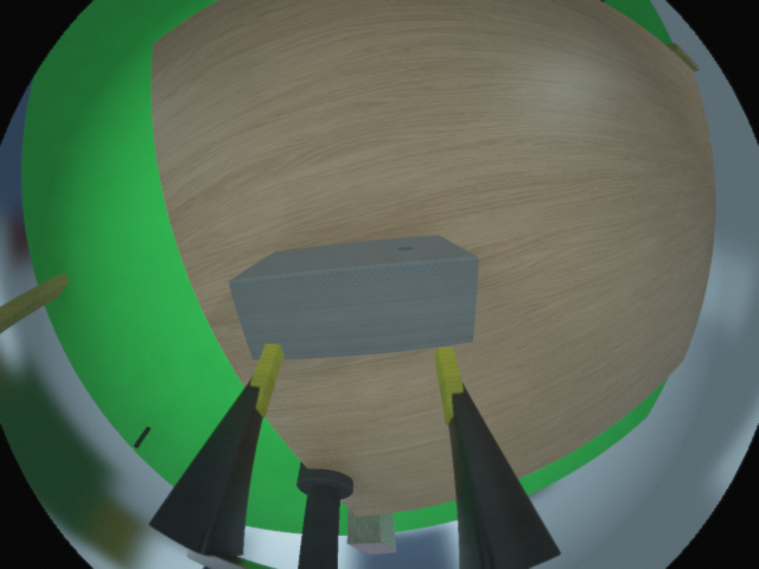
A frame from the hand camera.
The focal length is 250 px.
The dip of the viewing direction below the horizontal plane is 70 degrees.
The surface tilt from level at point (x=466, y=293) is 0 degrees.
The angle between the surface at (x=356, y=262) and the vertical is 1 degree.
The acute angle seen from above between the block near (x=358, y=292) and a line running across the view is 5 degrees.
